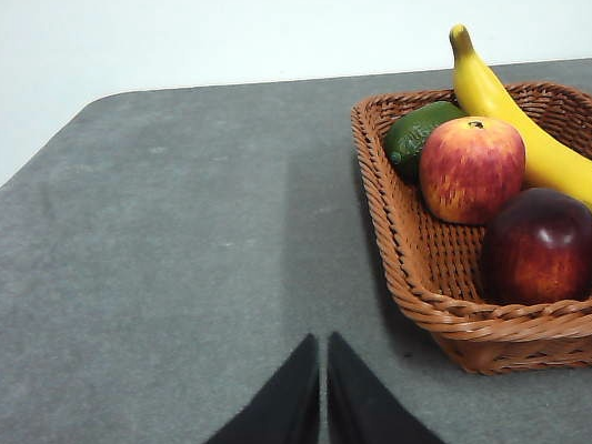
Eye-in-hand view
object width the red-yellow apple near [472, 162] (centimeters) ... 6.7
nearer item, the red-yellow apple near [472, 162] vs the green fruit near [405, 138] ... red-yellow apple
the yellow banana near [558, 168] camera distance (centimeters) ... 34.3
